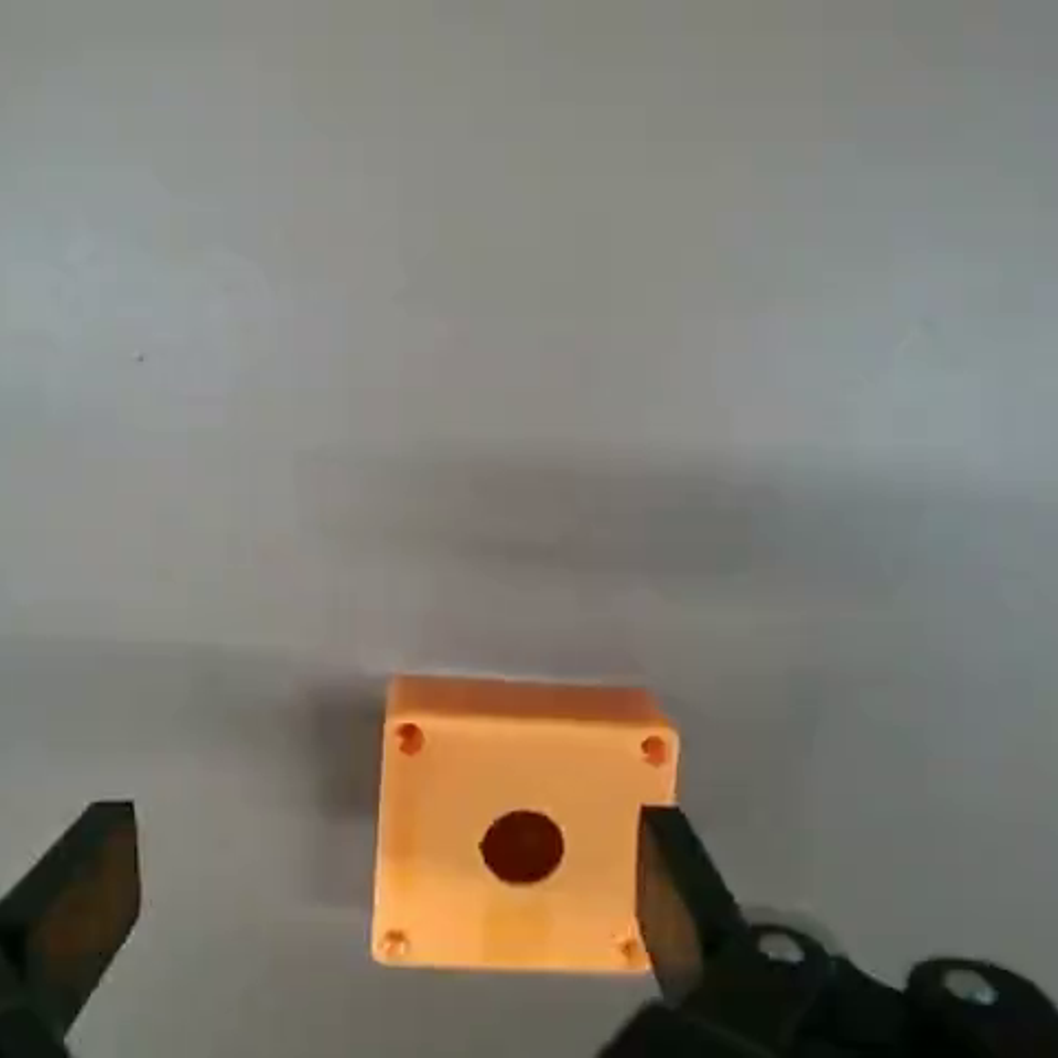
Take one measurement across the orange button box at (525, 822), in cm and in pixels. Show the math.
Real span ≈ 7.5 cm
Edges: (517, 969), (534, 683)
Span in the image = √((534 - 517)² + (969 - 683)²) = 287 px
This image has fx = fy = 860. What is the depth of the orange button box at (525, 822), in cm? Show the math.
Distance from the camera = focal length · real span / span in the image = 860 · 7.5 / 287 = 22.5 cm
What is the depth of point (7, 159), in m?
0.222
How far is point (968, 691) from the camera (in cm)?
25.4
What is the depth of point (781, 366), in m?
0.237
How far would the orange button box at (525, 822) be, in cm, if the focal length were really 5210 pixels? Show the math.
Distance from the camera = focal length · real span / span in the image = 5210 · 7.5 / 287 = 136.1 cm
